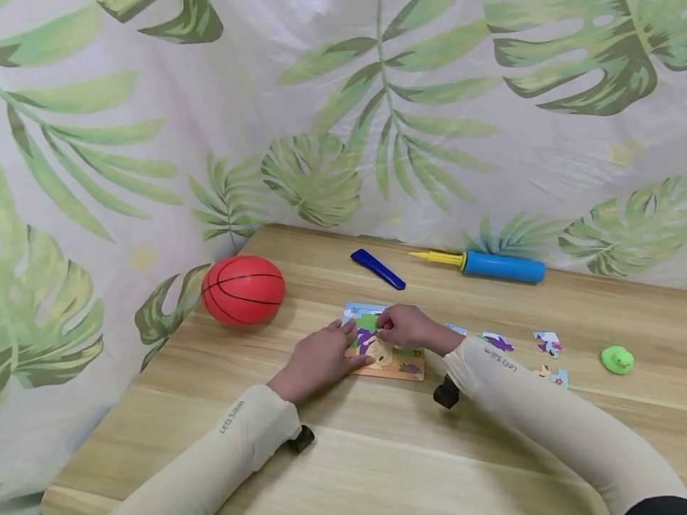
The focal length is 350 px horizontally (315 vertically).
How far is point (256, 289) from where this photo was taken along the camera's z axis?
569 mm

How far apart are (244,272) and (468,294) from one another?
41.3 centimetres

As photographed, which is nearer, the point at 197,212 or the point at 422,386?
the point at 422,386

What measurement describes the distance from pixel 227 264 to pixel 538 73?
54.1 centimetres

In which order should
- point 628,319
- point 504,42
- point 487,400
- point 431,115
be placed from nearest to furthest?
point 487,400
point 504,42
point 431,115
point 628,319

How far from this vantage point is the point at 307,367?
1.536 feet

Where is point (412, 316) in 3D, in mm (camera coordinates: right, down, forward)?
(101, 95, 499)

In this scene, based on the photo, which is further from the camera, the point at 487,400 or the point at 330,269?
the point at 330,269

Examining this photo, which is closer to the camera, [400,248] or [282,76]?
[282,76]

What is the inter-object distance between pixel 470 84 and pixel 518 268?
0.390 meters

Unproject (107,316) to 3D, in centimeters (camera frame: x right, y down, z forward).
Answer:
(-30.7, 8.6, 50.6)

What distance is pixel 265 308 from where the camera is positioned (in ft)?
1.911

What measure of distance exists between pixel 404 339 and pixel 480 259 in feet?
0.953

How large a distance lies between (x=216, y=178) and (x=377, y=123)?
0.337 metres

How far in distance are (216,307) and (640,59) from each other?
689mm

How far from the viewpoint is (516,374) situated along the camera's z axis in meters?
0.390

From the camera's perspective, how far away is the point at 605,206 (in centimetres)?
56.1

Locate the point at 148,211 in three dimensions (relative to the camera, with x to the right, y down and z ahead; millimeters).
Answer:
(-280, -75, 551)

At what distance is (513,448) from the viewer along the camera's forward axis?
444 millimetres

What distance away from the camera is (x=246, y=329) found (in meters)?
0.623

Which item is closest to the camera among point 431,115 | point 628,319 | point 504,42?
point 504,42

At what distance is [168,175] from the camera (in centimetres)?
57.2

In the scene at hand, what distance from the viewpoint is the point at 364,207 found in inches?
28.16
